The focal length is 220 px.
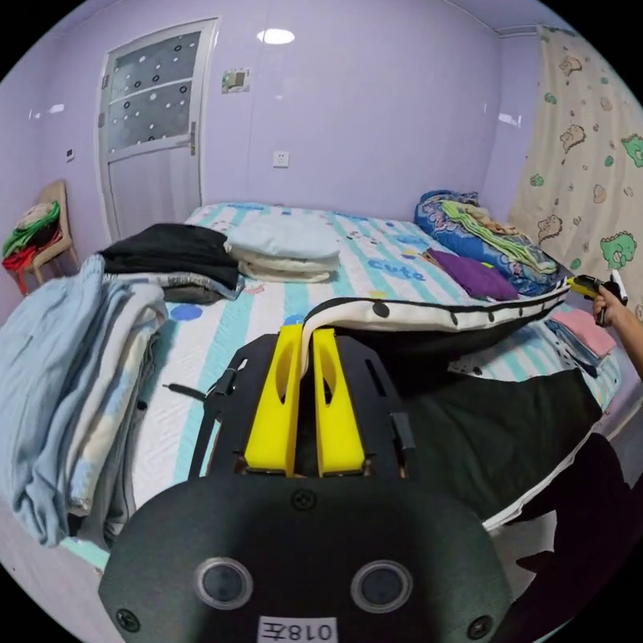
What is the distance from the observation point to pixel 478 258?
1.236 metres

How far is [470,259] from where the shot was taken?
1.164m

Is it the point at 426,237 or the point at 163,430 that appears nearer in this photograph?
the point at 163,430

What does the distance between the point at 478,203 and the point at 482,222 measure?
25.26 inches

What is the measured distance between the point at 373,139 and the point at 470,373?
185.5cm

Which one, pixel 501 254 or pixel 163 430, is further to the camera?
pixel 501 254

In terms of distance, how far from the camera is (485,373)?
538mm

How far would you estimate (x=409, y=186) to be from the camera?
1717mm

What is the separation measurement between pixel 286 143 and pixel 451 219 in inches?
55.68

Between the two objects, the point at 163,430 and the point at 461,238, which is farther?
the point at 461,238

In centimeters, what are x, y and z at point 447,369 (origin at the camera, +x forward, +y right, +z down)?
(52.2, 32.7, 12.3)

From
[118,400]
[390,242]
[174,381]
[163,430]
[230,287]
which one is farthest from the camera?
[390,242]

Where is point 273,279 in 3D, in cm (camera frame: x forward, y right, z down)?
(73.8, -16.3, -14.3)

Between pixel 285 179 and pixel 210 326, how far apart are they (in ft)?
5.180

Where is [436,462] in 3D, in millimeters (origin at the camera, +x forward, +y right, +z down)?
(319, 207, 245)

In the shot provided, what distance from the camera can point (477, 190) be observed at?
5.717 ft

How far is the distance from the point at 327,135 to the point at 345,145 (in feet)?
0.540

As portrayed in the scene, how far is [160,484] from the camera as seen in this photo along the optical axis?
224mm

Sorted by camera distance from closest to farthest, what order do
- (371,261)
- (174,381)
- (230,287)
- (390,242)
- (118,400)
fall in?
1. (118,400)
2. (174,381)
3. (230,287)
4. (371,261)
5. (390,242)

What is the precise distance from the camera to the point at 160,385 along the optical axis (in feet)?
1.169

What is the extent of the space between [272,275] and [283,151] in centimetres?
137.5

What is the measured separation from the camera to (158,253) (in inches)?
20.56

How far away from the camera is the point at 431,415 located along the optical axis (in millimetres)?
403
